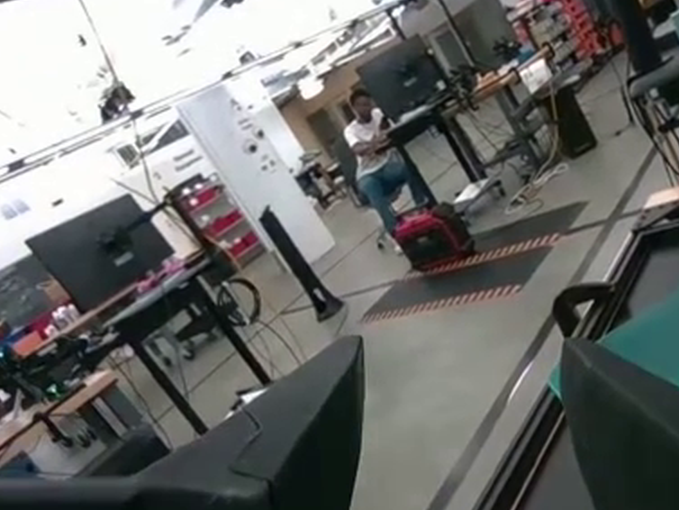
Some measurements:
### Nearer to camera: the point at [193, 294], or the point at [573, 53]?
the point at [193, 294]

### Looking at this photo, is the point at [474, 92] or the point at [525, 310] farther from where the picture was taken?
the point at [474, 92]

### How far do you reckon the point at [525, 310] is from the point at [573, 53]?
8.7 feet

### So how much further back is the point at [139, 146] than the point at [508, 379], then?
8.7 feet

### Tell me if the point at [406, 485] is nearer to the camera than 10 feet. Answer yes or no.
yes

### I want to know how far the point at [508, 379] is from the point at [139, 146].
12.3 feet

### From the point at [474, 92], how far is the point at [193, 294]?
8.1 feet

